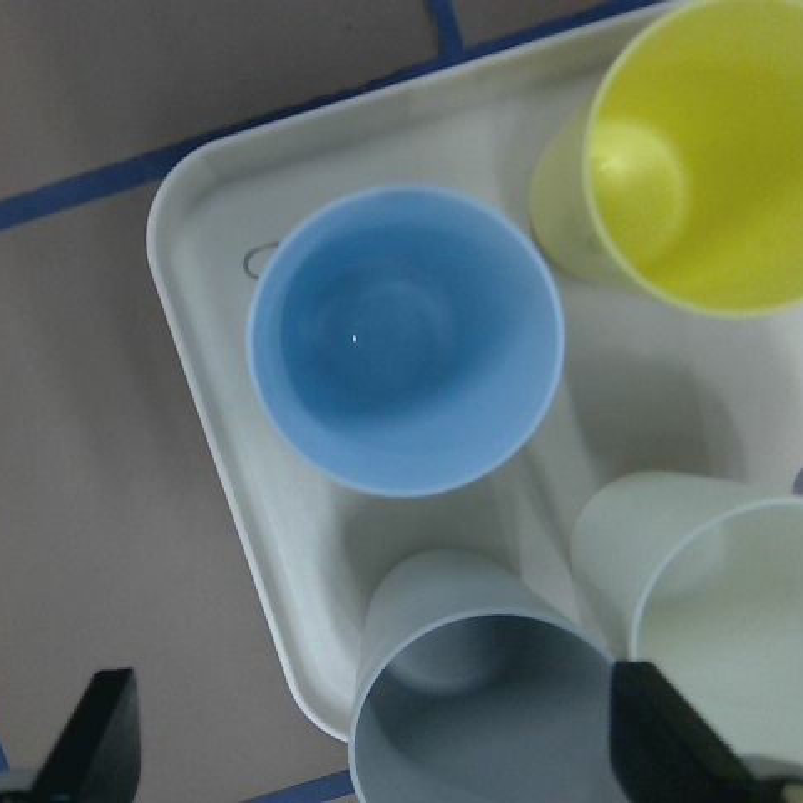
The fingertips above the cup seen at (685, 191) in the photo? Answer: no
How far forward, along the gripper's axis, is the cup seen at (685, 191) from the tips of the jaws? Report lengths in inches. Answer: 4.0 in
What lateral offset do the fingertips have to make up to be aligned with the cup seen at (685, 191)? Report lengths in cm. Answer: right: 10.7 cm
